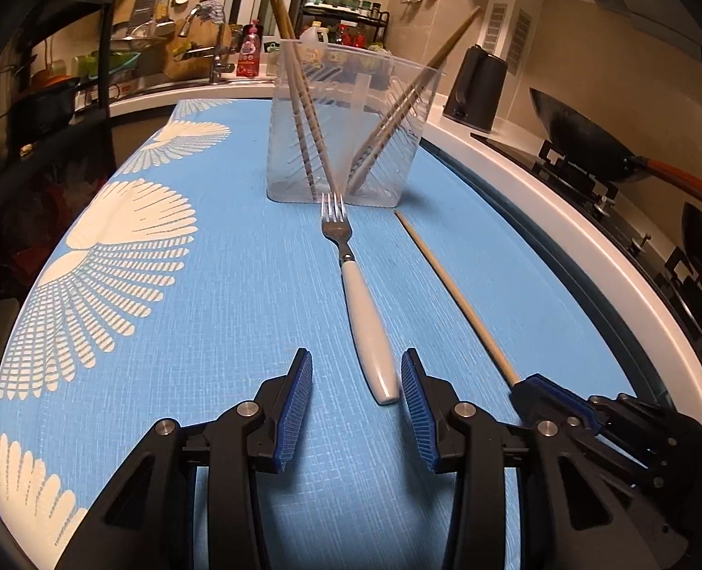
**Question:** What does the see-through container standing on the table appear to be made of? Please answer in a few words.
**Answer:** Clear plastic

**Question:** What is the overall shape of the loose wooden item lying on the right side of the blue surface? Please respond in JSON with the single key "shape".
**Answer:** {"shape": "long, thin rod"}

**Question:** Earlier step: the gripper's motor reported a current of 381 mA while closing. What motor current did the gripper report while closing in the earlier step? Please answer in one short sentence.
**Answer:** The gripper's motor reported a current of 381 mA.

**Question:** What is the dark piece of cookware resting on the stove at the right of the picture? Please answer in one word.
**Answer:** Wok

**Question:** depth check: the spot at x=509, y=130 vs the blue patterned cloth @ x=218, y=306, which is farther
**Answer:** spot at x=509, y=130

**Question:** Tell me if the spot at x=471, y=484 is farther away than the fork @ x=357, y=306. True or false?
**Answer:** false

